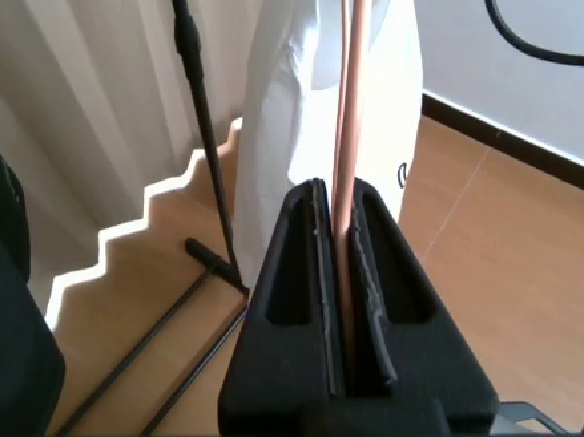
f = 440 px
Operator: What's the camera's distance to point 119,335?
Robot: around 1170 millimeters
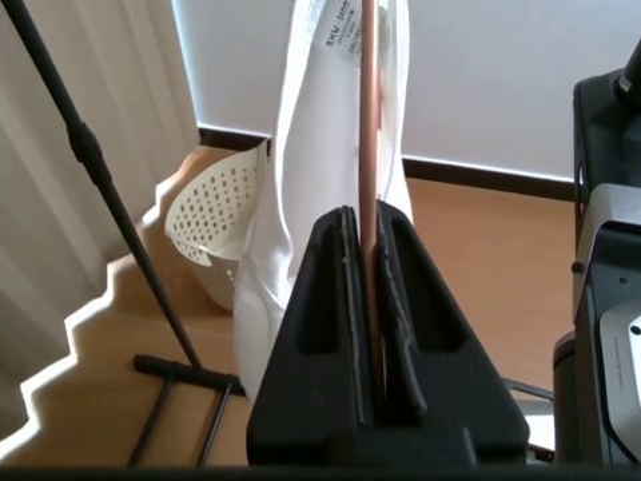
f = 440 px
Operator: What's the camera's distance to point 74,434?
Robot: around 1107 millimeters
